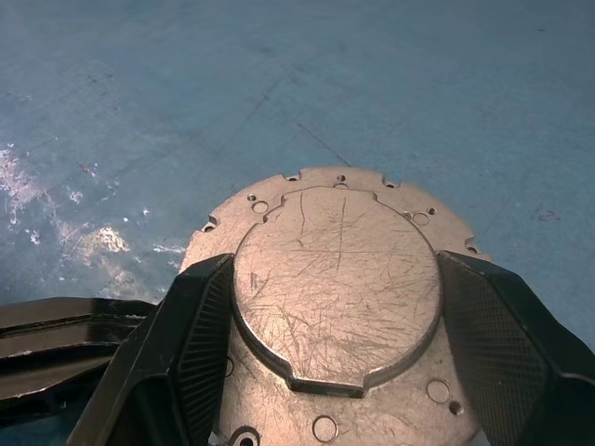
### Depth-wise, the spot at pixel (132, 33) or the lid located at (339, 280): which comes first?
the lid located at (339, 280)

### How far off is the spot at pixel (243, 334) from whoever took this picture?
9.0 centimetres

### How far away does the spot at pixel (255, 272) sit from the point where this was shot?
9.7 centimetres

